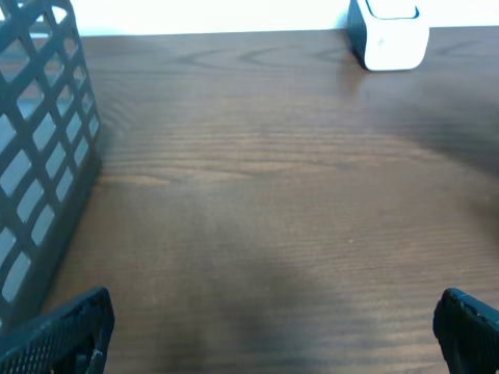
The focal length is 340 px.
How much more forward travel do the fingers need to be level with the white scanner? Still 15.9 in.
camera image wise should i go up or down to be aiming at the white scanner Shift up, then it points at the white scanner.
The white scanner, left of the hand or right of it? That's right.
